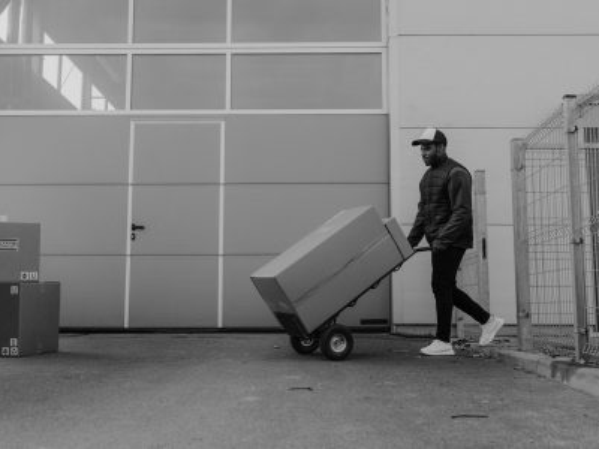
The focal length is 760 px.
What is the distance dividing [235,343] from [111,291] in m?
1.74

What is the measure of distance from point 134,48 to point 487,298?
14.5 ft

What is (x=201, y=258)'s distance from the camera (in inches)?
302

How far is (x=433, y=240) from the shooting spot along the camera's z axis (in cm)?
574

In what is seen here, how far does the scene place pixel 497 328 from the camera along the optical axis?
18.9 feet

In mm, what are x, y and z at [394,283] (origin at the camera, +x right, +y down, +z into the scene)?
(936, 582, 7452)

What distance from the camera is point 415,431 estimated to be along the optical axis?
3128mm

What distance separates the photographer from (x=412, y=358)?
5483mm

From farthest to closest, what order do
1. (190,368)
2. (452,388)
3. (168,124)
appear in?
(168,124), (190,368), (452,388)

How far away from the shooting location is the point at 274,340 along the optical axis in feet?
22.6

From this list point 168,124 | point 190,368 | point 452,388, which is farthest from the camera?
point 168,124

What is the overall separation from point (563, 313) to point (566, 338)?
0.16 m

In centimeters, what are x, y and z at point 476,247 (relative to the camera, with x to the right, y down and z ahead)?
(153, 20, 654)

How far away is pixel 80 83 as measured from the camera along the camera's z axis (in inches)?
312

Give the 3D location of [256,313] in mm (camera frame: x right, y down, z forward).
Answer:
(-426, 890, 7573)

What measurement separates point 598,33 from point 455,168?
306cm

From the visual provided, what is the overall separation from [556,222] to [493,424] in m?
1.98

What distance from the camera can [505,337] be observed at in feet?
22.9

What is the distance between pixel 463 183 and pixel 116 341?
3391mm

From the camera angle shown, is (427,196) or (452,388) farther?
(427,196)

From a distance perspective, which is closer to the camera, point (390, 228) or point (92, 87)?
point (390, 228)

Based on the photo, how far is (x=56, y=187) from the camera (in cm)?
780

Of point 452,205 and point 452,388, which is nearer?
point 452,388
